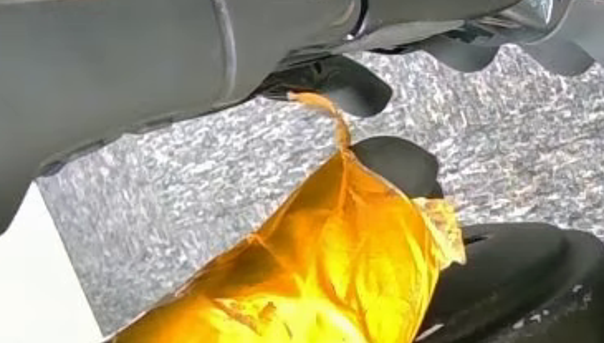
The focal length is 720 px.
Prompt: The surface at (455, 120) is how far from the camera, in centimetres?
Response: approximately 62.3 centimetres

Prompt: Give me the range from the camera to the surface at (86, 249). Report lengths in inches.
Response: approximately 41.9 inches

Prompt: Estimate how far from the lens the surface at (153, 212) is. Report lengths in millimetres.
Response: approximately 943 millimetres

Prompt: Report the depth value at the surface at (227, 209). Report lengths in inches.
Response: approximately 33.5 inches

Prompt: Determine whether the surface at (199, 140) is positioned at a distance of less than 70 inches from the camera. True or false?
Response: true

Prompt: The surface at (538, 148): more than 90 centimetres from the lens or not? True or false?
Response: false

